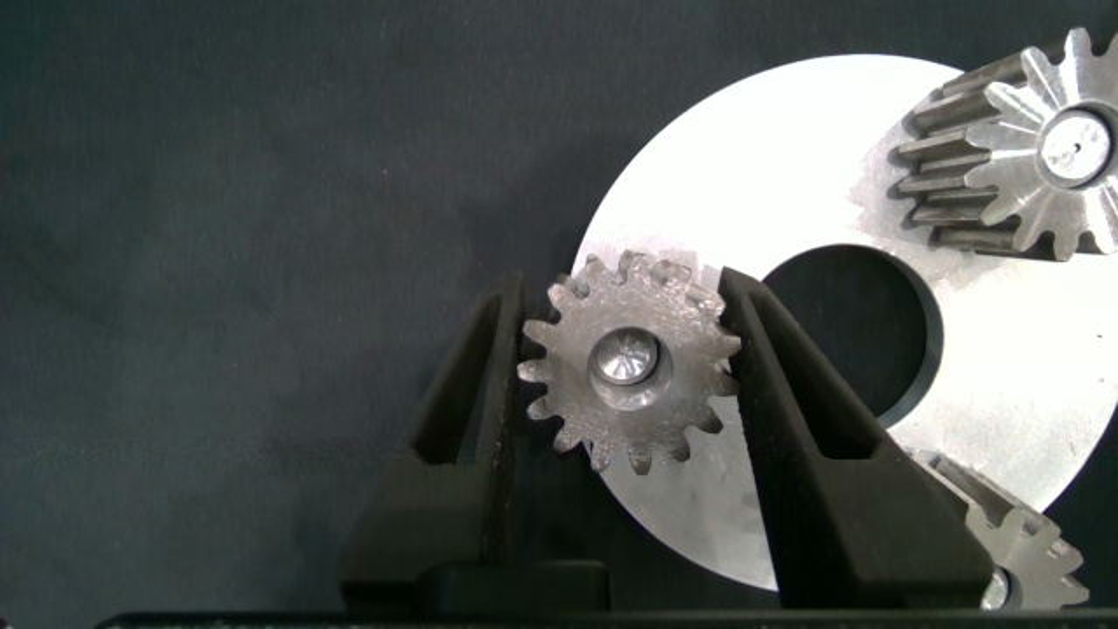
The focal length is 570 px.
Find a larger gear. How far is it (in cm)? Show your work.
Pixel: (638, 346)
Endpoints: (618, 452), (641, 254)
Apparent size = √((641 - 618)² + (452 - 254)²) = 199 px
True size ≈ 3.7 cm
Distance = focal length · true size / apparent size = 570 · 3.7 / 199 = 10.6 cm
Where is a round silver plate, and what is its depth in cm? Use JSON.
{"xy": [759, 182], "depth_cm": 14.2}
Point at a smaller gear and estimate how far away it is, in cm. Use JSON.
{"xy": [1035, 584], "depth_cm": 12.0}
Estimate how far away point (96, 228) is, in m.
0.166
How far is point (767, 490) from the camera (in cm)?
9.3
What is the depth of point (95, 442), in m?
0.177
